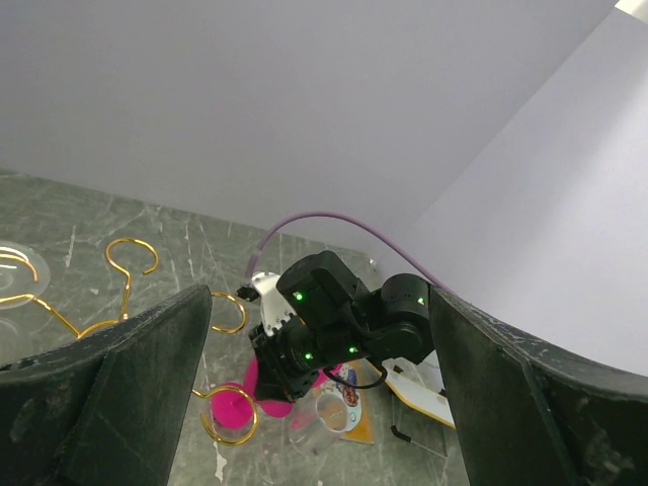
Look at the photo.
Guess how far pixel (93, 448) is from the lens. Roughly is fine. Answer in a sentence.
It's 8 cm away.
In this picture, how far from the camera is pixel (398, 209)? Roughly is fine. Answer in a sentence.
It's 117 cm away.
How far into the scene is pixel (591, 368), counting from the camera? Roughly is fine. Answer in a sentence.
It's roughly 8 cm from the lens.
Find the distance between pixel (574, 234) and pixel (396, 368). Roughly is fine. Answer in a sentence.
It comes to 50 cm.
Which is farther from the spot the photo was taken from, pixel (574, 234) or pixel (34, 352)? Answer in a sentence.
Pixel (574, 234), it's more distant.
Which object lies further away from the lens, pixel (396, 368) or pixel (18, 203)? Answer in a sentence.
That's pixel (396, 368).
